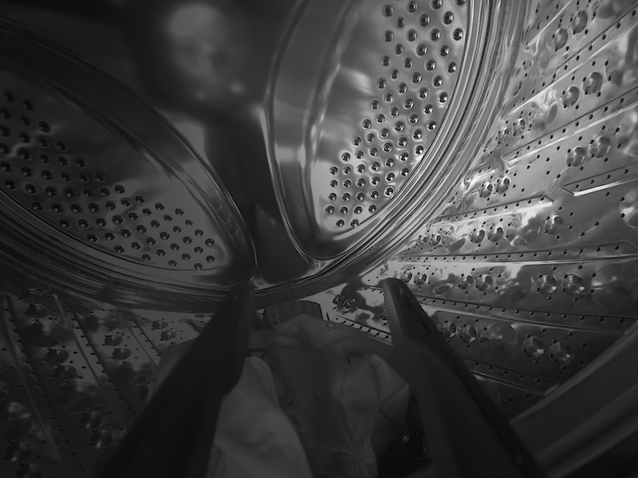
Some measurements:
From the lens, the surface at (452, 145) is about 33.1 centimetres away.
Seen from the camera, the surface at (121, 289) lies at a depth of 36.1 centimetres.
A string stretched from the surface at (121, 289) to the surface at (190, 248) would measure 8.5 centimetres.
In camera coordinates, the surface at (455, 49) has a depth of 29.3 centimetres.
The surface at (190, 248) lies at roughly 37.0 centimetres from the camera.
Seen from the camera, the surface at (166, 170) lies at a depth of 30.7 centimetres.
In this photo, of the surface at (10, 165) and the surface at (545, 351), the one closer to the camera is the surface at (545, 351).
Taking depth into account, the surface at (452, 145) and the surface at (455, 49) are 8.9 centimetres apart.
